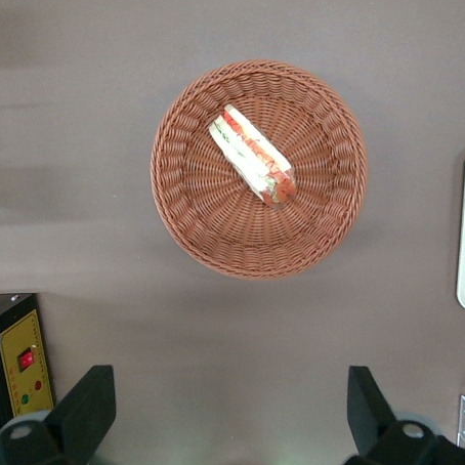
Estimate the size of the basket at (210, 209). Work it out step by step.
Real size ~ 29.0 cm
Edges: (258, 60), (258, 278)
Apparent size = 278 - 60 = 218 px
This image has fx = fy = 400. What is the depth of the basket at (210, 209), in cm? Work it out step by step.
Depth = focal length * real size / apparent size = 400 * 29.0 / 218 = 53.2 cm
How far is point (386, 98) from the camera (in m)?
0.567
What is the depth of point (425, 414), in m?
0.691
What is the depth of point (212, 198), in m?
0.587
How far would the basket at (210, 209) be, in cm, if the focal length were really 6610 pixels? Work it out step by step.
Depth = focal length * real size / apparent size = 6610 * 29.0 / 218 = 879.3 cm
